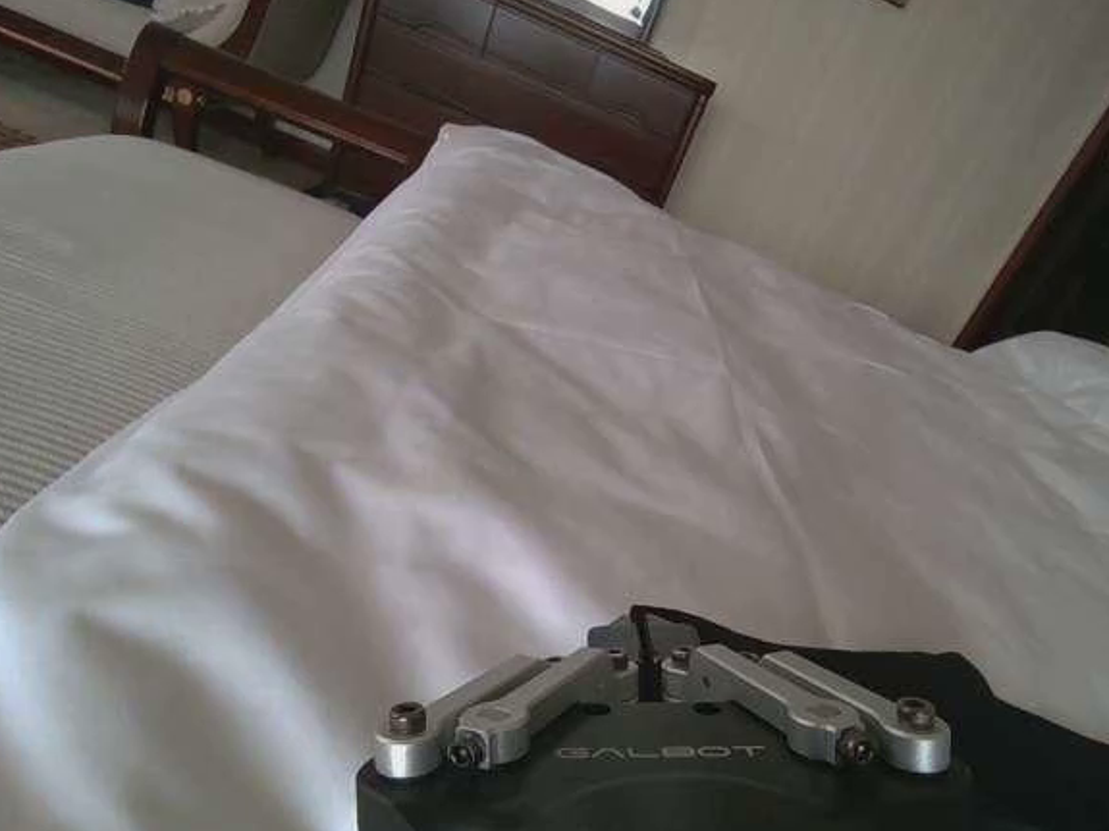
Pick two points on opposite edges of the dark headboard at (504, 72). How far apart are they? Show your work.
Real size ≈ 114.3 cm
Edges: (358, 32), (695, 126)
Size in the image = sqrt((695 - 358)^2 + (126 - 32)^2) = 350 px
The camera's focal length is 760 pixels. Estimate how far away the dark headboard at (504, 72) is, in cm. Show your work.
Distance from the camera = focal length * real size / size in the image = 760 * 114.3 / 350 = 248.2 cm
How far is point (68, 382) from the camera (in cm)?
56.7
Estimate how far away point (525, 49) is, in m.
2.469
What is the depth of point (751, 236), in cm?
324.3
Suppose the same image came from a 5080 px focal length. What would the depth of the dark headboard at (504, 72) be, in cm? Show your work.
Distance from the camera = focal length * real size / size in the image = 5080 * 114.3 / 350 = 1659.0 cm
